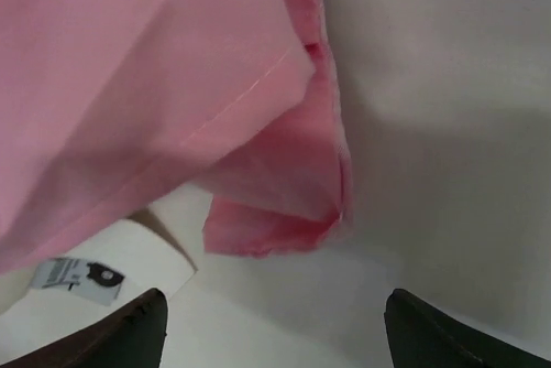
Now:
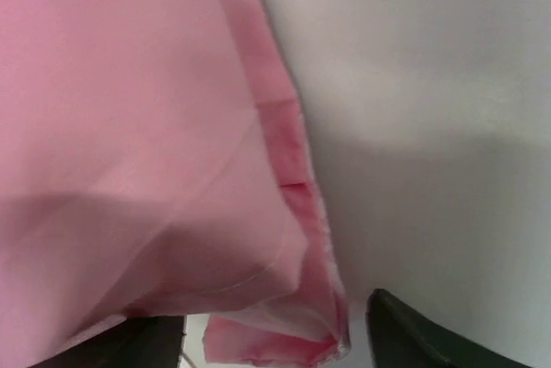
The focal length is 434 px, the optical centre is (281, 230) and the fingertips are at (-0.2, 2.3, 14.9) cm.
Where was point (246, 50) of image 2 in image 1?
out of view
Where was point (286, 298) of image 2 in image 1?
[290, 159]
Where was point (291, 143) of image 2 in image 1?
[307, 1]
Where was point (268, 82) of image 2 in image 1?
out of view
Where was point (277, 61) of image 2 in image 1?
out of view
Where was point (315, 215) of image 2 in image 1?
[325, 76]
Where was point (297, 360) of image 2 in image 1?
[296, 246]
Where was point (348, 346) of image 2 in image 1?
[350, 225]
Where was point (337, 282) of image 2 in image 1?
[342, 146]
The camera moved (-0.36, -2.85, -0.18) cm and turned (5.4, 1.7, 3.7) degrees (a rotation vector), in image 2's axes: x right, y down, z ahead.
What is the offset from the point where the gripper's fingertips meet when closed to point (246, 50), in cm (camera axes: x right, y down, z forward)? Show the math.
Match in image 1: out of view, so can't triangulate
Depth by eye ≈ 13.1 cm
Right of the camera = (x - centre x) · depth / focal length = (246 - 281) · 13.1 / 434 = -1.1 cm
Down from the camera = (y - centre y) · depth / focal length = (50 - 230) · 13.1 / 434 = -5.4 cm
Offset = (right, down, depth) - fingertips = (-1.1, -5.4, 13.1) - (-0.2, 2.3, 14.9) = (-0.9, -7.7, -1.8) cm
If I closed now, would that point be between the fingertips? no
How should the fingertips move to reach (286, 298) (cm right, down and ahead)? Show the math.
Match in image 1: (290, 159)
Lens distortion: small
With the camera's turn undone = (290, 159) rotated by (-5.4, -1.7, -3.7) degrees = (274, 200)
Parallax in y = 200 - 298 = -98 px
Pixels from centre = 200 - 230 = -30 px
Depth = (focal length · move down - pixels from centre · move ahead) / parallax = (434 · (-2.85) - (-30) · (-0.18)) / (-98) = (-1236.9 - 5.4) / (-98) = -1242.3 / (-98) = 12.7 cm
Right of the camera = (x - centre x) · depth / focal length = (286 - 281) · 12.7 / 434 = 0.1 cm
Down from the camera = (y - centre y) · depth / focal length = (298 - 230) · 12.7 / 434 = 2.0 cm
Offset = (right, down, depth) - fingertips = (0.1, 2.0, 12.7) - (-0.2, 2.3, 14.9) = (0.3, -0.3, -2.2) cm
If I closed now, would that point be between the fingertips? maybe
